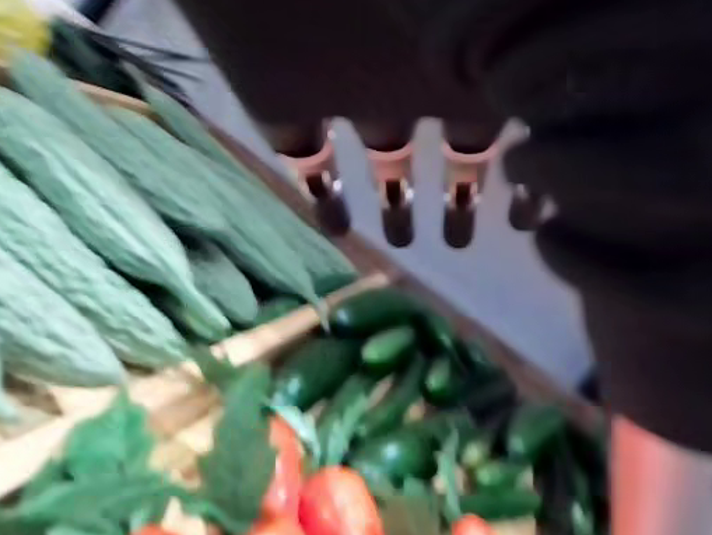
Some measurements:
Is point (631, 483) in front of point (147, 266), as seen from the camera? Yes or no? Answer: yes
From the camera, how far is point (533, 140)? [cm] Roughly is fine. Spell it out. Answer: six centimetres
Estimate depth: point (385, 150). [cm] Roughly is fine. Spell it out. Answer: fourteen centimetres
From where this photo was taken, how far away is point (86, 376)? [cm] Roughly is fine. Spell it out. Answer: twenty-one centimetres
Say the depth of point (114, 517). [cm] Roughly is fine. Spell it out. Answer: fifteen centimetres
What's the spatial distance between point (385, 150) and point (147, 266)? [cm] Roughly is fine. Spell it out. Answer: nineteen centimetres
Point (570, 261) — depth? [cm] Roughly is fine. Spell it out. Answer: six centimetres
Q: distance between point (533, 140) and point (86, 376)? [cm] Roughly is fine. Spell it out. Answer: twenty-three centimetres
